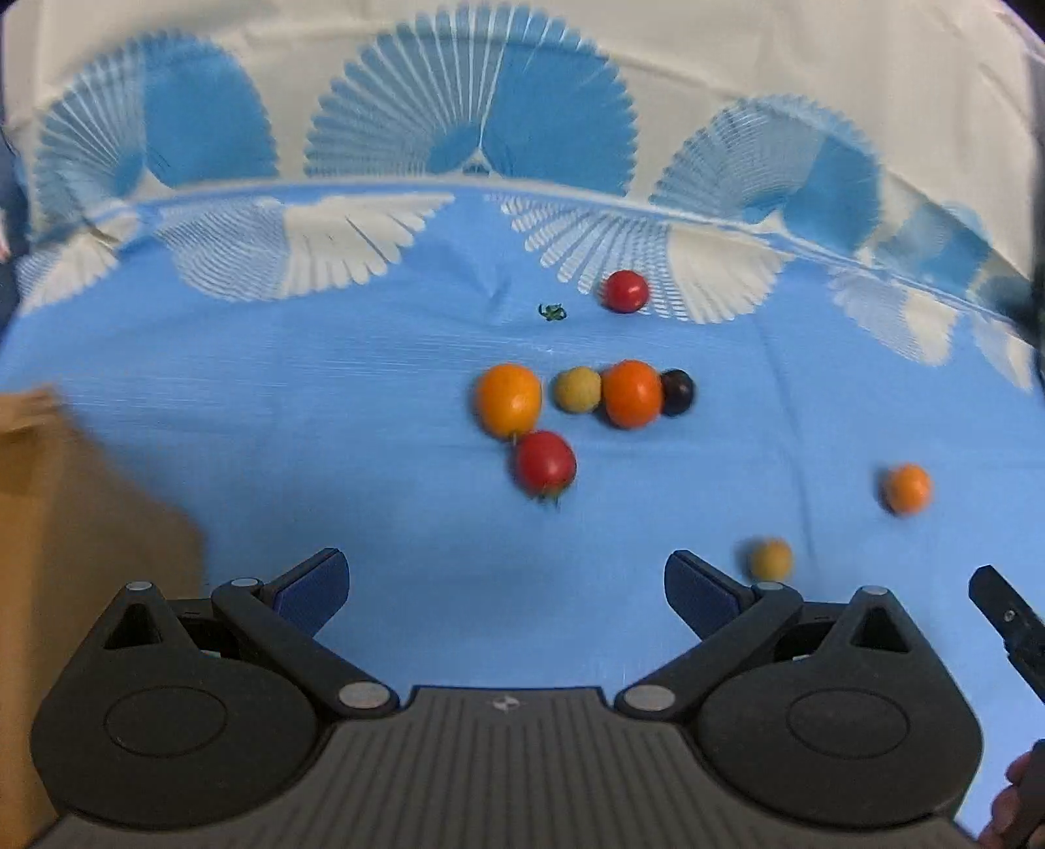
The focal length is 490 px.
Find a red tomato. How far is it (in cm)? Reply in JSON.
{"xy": [546, 464], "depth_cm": 24.3}
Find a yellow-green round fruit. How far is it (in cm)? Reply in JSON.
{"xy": [578, 387], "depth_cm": 27.4}
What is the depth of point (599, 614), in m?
0.229
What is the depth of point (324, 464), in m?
0.251
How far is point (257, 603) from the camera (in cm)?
8.9
